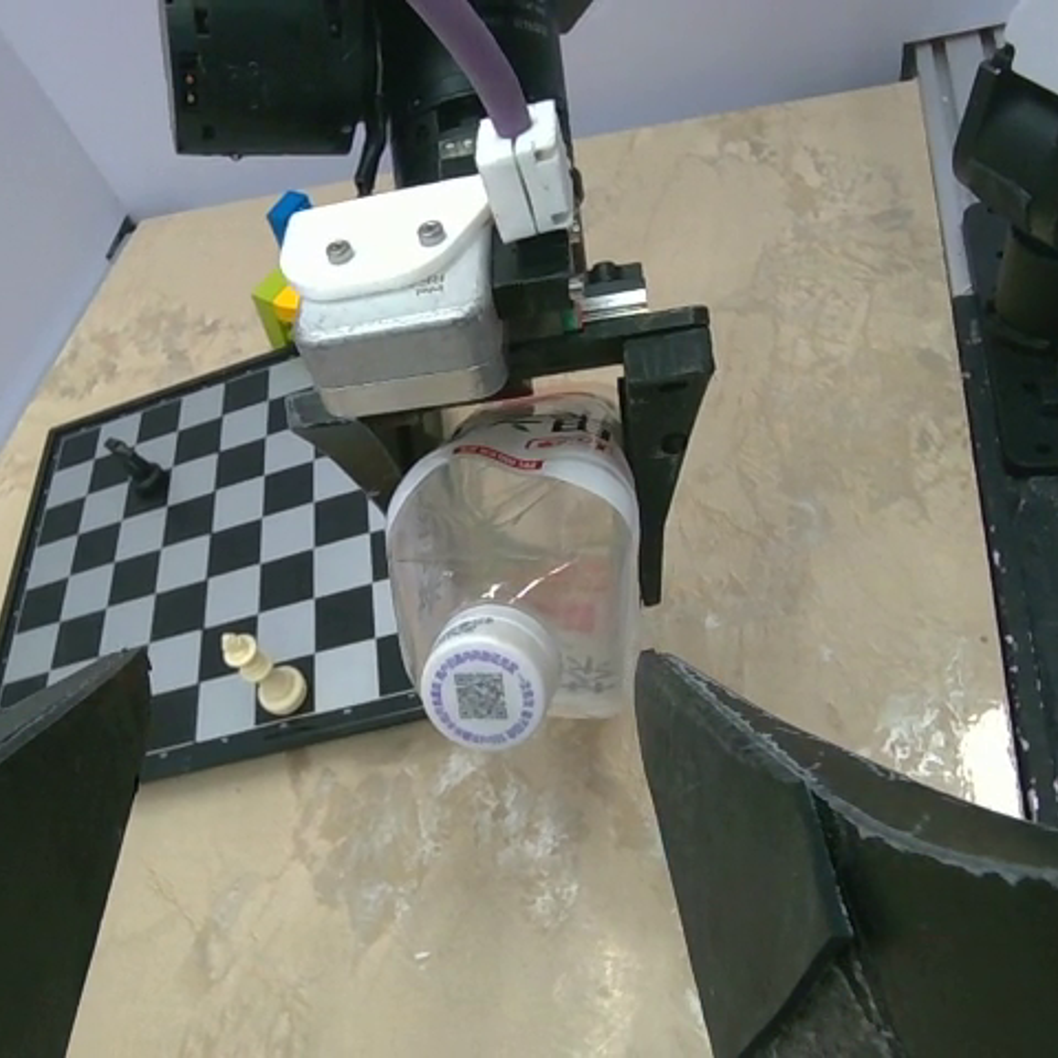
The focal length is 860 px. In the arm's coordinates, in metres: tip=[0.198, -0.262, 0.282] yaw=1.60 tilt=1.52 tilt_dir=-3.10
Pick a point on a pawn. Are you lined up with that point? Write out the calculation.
Pawn: at (278, 682)
Where the gripper would land if lowered straight down: (645, 984)
Gap right in the picture ≈ -0.157 m
Gap up in the picture ≈ 0.146 m
Picture right, in the arm's axes = (cos(yaw), sin(yaw)) = (cos(1.60), sin(1.60)) = (-0.029, 1.000)
Picture up, in the arm's axes = (-sin(yaw), cos(yaw)) = (-1.000, -0.029)
Move = gap right × picture right + gap up × picture up = -0.157 × (-0.029, 1.000) + 0.146 × (-1.000, -0.029) = (-0.141, -0.161) m
Target = tip + move = (0.198, -0.262) + (-0.141, -0.161) = (0.057, -0.423) m
Length of the move = √((-0.141)² + (-0.161)²) = 0.214 m
Lined up (within 0.02 m)? 0.214 ≥ 0.02, so no
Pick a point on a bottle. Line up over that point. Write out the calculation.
Bottle: at (514, 523)
Where the gripper would land if lowered straight down: (645, 984)
Gap right in the picture ≈ 0.011 m, ignoring height (the point only appears left of the landing spot because of the viewpoint)
Gap up in the picture ≈ 0.075 m
Picture right, in the arm's axes = (cos(yaw), sin(yaw)) = (cos(1.60), sin(1.60)) = (-0.029, 1.000)
Picture up, in the arm's axes = (-sin(yaw), cos(yaw)) = (-1.000, -0.029)
Move = gap right × picture right + gap up × picture up = 0.011 × (-0.029, 1.000) + 0.075 × (-1.000, -0.029) = (-0.075, 0.009) m
Target = tip + move = (0.198, -0.262) + (-0.075, 0.009) = (0.123, -0.253) m
Length of the move = √((-0.075)² + 0.009²) = 0.076 m
Lined up to begin with (within 0.02 m)? 0.076 ≥ 0.02, so no
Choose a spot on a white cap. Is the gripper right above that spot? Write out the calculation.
White cap: at (490, 677)
Where the gripper would land if lowered straight down: (645, 984)
Gap right in the picture ≈ 0.006 m, ignoring height (the point only appears left of the landing spot because of the viewpoint)
Gap up in the picture ≈ 0.022 m
Picture right, in the arm's axes = (cos(yaw), sin(yaw)) = (cos(1.60), sin(1.60)) = (-0.029, 1.000)
Picture up, in the arm's axes = (-sin(yaw), cos(yaw)) = (-1.000, -0.029)
Move = gap right × picture right + gap up × picture up = 0.006 × (-0.029, 1.000) + 0.022 × (-1.000, -0.029) = (-0.022, 0.005) m
Target = tip + move = (0.198, -0.262) + (-0.022, 0.005) = (0.176, -0.257) m
Length of the move = √((-0.022)² + 0.005²) = 0.023 m
Lined up (within 0.02 m)? 0.023 ≥ 0.02, so no
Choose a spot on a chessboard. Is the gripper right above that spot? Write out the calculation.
Chessboard: at (258, 541)
Where the gripper would land if lowered straight down: (645, 984)
Gap right in the picture ≈ -0.190 m
Gap up in the picture ≈ 0.256 m
Picture right, in the arm's axes = (cos(yaw), sin(yaw)) = (cos(1.60), sin(1.60)) = (-0.029, 1.000)
Picture up, in the arm's axes = (-sin(yaw), cos(yaw)) = (-1.000, -0.029)
Move = gap right × picture right + gap up × picture up = -0.190 × (-0.029, 1.000) + 0.256 × (-1.000, -0.029) = (-0.250, -0.197) m
Target = tip + move = (0.198, -0.262) + (-0.250, -0.197) = (-0.052, -0.459) m
Length of the move = √((-0.250)² + (-0.197)²) = 0.318 m
Lined up (within 0.02 m)? 0.318 ≥ 0.02, so no
